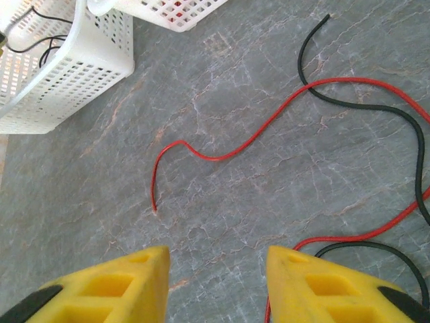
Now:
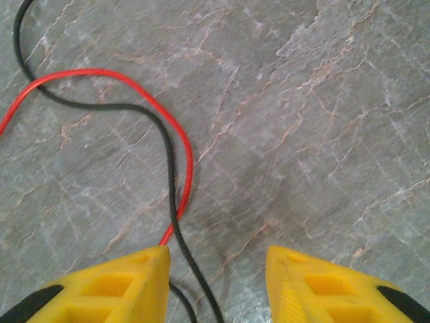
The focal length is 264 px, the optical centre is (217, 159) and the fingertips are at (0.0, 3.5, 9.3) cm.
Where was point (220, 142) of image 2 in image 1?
out of view
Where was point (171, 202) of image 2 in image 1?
[417, 186]
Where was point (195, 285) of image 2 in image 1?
[423, 262]
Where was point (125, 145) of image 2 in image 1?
[376, 137]
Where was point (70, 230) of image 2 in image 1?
[314, 191]
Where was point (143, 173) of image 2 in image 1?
[388, 161]
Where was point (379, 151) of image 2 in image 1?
out of view
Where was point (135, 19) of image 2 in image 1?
[404, 42]
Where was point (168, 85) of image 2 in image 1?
[429, 94]
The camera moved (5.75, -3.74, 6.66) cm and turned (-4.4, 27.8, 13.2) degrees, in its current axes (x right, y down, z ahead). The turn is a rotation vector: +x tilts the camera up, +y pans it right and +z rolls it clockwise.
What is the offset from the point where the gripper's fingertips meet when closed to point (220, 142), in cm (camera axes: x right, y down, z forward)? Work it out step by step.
In image 1: out of view, so can't triangulate
Estimated depth ≈ 13.8 cm
Right of the camera = (x - centre x) * depth / focal length = (220 - 217) * 13.8 / 264 = 0.2 cm
Down from the camera = (y - centre y) * depth / focal length = (142 - 159) * 13.8 / 264 = -0.9 cm
Offset = (right, down, depth) - fingertips = (0.2, -0.9, 13.8) - (0.0, 3.5, 9.3) = (0.2, -4.4, 4.5) cm
Between the fingers? no
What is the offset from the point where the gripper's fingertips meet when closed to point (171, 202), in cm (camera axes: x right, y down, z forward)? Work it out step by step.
In image 1: (417, 186)
Lens distortion: small
Without the rotation = (417, 186) rotated by (4.4, -27.8, -13.2) degrees = (260, 138)
Disparity in x = 260 - 171 = 89 px
Pixels from centre = 260 - 217 = 43 px
Depth = (focal length * move right - pixels from centre * move ahead) / disparity = (264 * 5.75 - 43 * 6.66) / 89 = (1518 - 286.38) / 89 = 1231.62 / 89 = 13.8 cm
Right of the camera = (x - centre x) * depth / focal length = (171 - 217) * 13.8 / 264 = -2.4 cm
Down from the camera = (y - centre y) * depth / focal length = (202 - 159) * 13.8 / 264 = 2.2 cm
Offset = (right, down, depth) - fingertips = (-2.4, 2.2, 13.8) - (0.0, 3.5, 9.3) = (-2.4, -1.3, 4.5) cm
Between the fingers? no
